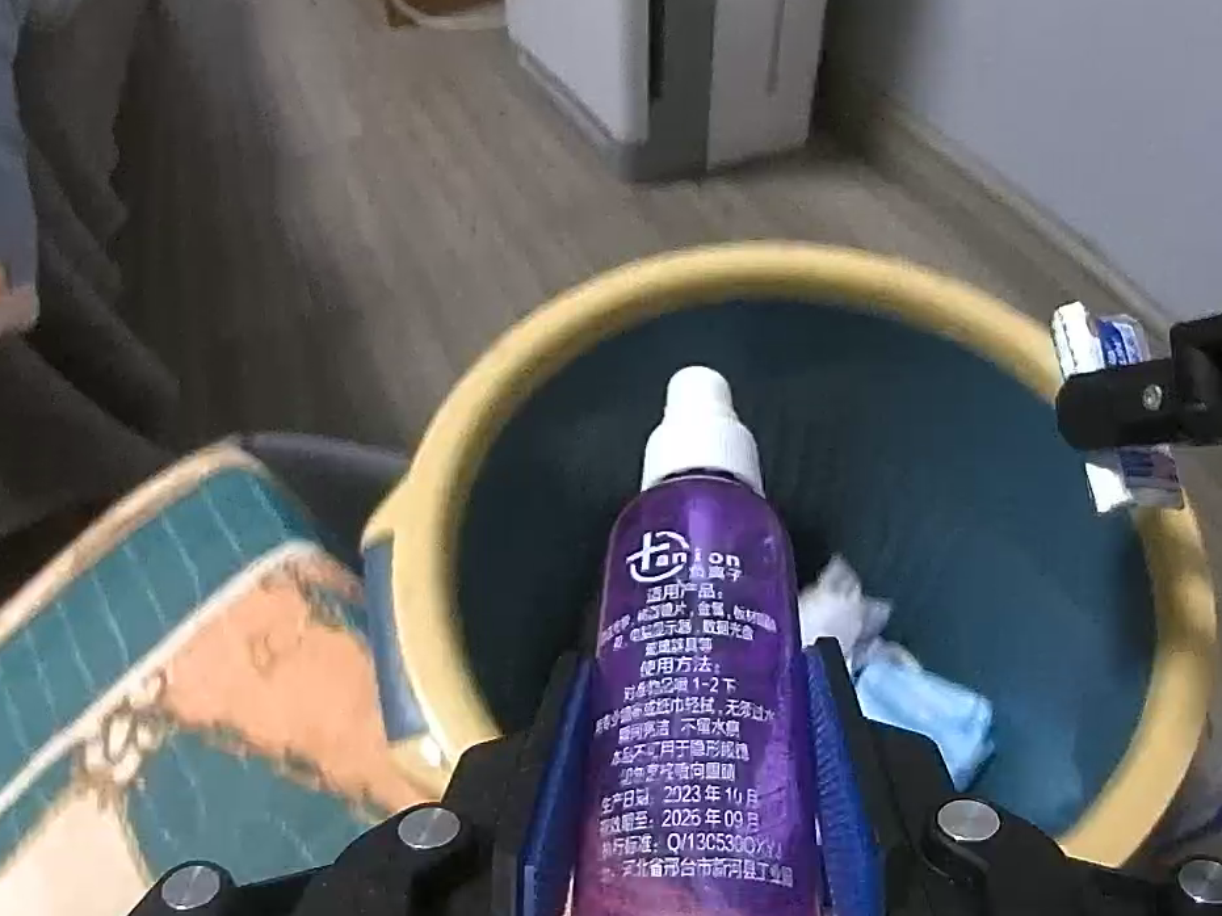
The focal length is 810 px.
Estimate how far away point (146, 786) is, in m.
0.196
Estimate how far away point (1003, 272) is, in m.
0.743
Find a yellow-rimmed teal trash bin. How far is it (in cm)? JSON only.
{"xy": [895, 396], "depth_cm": 33.9}
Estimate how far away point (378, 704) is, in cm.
21.9
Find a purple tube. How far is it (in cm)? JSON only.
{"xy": [698, 847], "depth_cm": 8.7}
